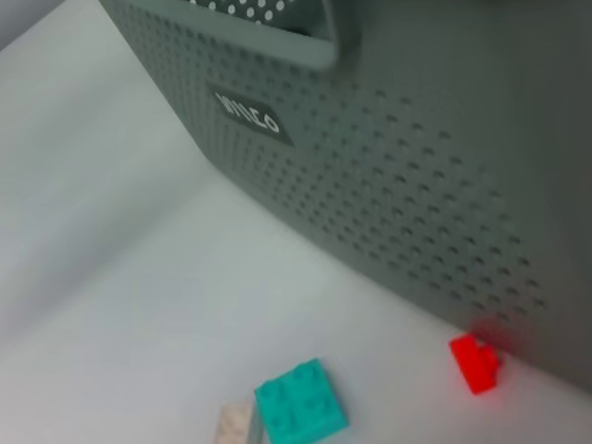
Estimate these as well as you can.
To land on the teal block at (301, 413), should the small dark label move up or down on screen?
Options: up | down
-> down
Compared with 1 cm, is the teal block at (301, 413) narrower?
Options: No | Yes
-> No
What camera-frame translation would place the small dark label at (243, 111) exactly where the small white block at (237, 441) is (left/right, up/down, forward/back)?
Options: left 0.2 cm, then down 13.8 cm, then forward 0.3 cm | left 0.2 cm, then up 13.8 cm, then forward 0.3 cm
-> left 0.2 cm, then down 13.8 cm, then forward 0.3 cm
